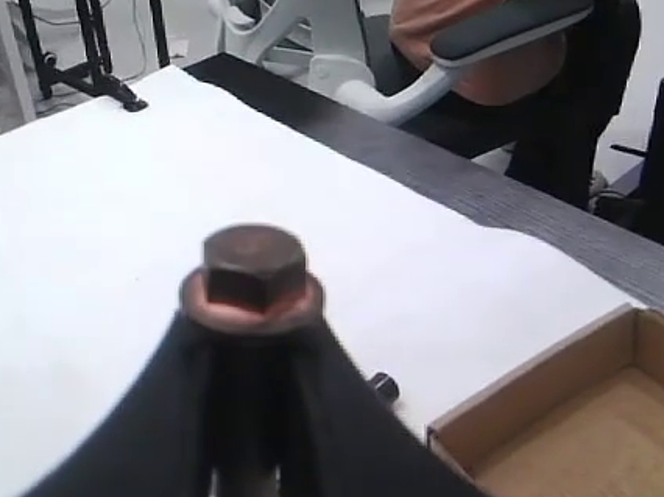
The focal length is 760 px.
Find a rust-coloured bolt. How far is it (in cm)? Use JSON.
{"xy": [254, 274], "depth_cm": 10.1}
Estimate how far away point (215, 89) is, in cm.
81.2
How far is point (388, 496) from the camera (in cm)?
7.0
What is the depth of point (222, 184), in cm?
64.8
